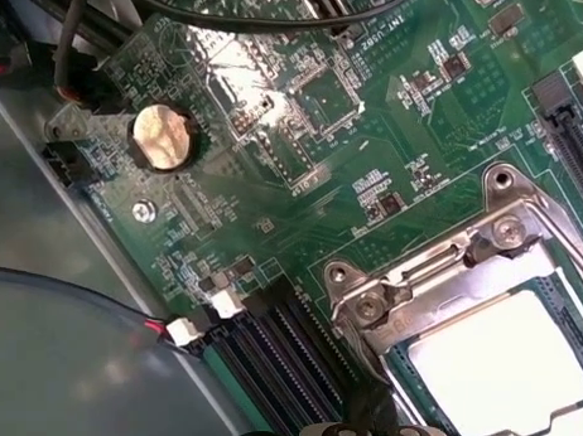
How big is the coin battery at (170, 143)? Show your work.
Physical span ≈ 2.1 cm
Endpoints: (147, 106), (184, 165)
Apparent span = √((184 - 147)² + (165 - 106)²) = 70 px
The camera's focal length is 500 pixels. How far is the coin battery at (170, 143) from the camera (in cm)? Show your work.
Depth = focal length · physical span / apparent span = 500 · 2.1 / 70 = 15.0 cm
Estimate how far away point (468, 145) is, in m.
0.137
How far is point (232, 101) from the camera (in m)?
0.150
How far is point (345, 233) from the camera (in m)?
0.154
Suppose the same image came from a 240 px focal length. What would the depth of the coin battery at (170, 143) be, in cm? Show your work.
Depth = focal length · physical span / apparent span = 240 · 2.1 / 70 = 7.2 cm
